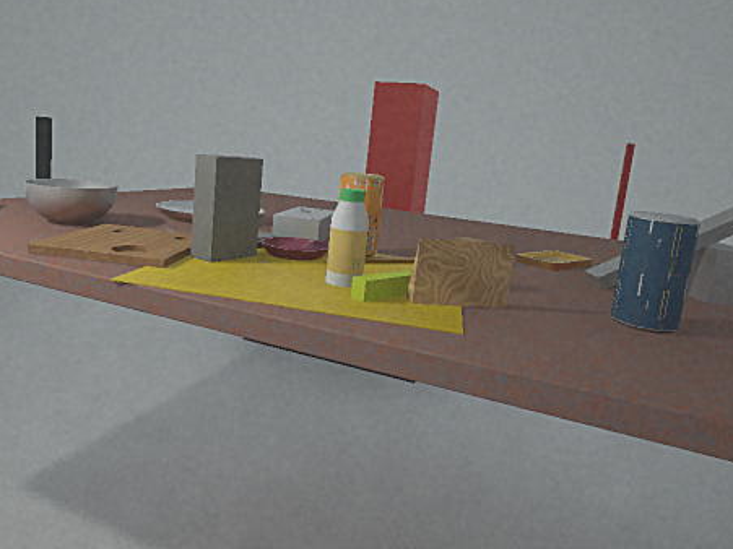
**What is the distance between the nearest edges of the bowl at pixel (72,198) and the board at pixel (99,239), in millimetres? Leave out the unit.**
32

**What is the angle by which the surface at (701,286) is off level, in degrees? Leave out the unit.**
89

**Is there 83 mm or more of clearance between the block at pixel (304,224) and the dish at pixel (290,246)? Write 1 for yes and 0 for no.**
0

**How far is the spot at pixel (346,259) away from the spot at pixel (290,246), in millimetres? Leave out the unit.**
219

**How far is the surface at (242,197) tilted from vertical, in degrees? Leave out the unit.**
0

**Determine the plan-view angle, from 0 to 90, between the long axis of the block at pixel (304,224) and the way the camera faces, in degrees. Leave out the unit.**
8

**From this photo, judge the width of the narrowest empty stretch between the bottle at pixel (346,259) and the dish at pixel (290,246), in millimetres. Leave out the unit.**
84

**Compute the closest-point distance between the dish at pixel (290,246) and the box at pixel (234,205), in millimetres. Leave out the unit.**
11

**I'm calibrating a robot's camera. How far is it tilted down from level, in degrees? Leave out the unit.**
13

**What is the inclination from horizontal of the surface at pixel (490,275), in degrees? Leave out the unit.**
90

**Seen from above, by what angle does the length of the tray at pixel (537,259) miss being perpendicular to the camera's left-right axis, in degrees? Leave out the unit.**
46

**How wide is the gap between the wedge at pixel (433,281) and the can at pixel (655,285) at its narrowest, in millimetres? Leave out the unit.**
115

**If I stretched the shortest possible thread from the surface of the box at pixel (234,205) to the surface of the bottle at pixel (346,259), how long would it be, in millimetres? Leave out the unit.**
139

